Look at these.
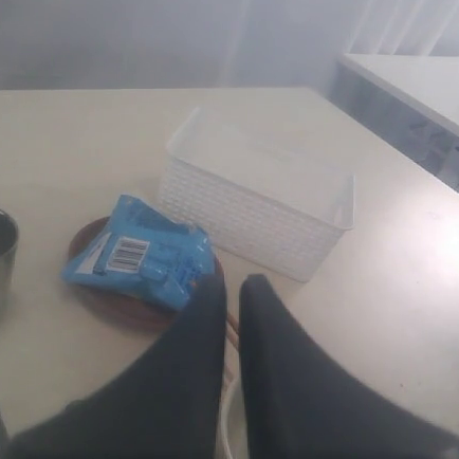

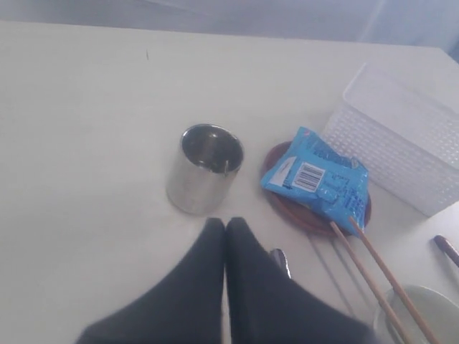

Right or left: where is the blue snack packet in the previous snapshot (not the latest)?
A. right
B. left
B. left
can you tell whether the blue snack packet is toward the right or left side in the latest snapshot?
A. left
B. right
B. right
